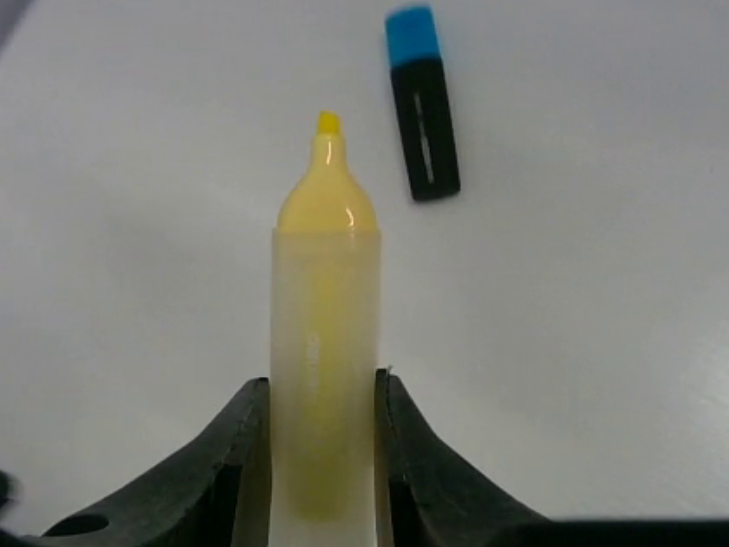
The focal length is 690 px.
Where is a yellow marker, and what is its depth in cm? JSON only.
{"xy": [324, 236], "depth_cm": 13.8}
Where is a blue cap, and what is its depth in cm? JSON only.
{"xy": [409, 25], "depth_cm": 34.0}
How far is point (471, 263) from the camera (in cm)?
31.4
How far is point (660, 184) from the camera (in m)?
0.30
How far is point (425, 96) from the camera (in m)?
0.33
